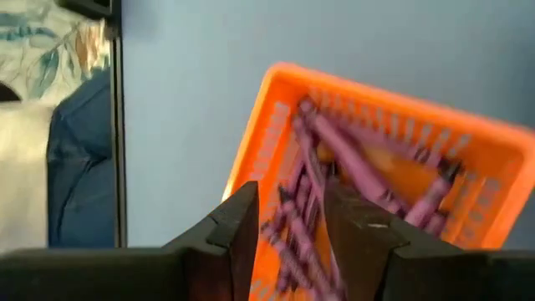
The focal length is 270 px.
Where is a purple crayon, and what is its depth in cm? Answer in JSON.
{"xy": [369, 183], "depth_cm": 15.2}
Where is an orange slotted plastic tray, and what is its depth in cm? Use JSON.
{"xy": [493, 145], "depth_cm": 10.0}
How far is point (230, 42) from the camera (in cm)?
22.3
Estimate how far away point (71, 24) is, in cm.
159.7
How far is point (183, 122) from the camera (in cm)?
24.8
